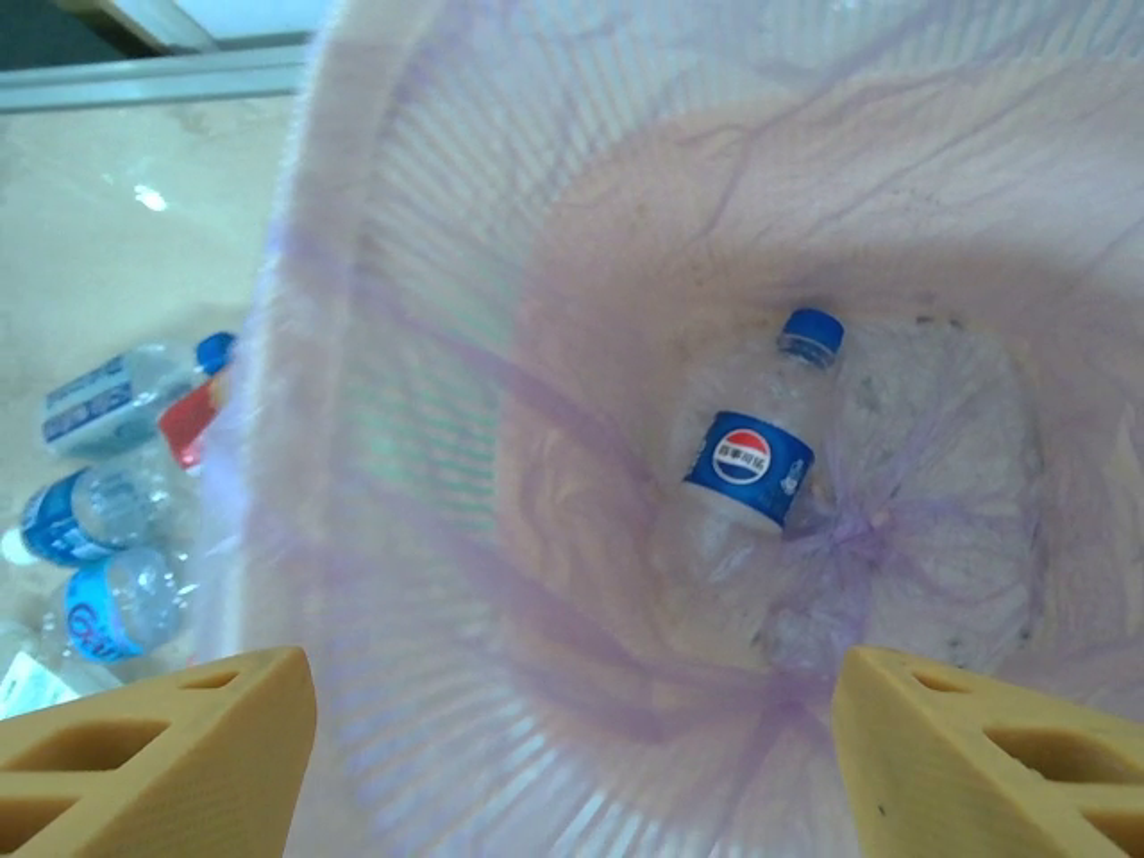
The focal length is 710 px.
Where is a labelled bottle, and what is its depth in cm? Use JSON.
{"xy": [737, 492], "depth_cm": 33.1}
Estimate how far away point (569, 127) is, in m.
0.217
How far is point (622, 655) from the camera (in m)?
0.281
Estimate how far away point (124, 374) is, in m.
0.477
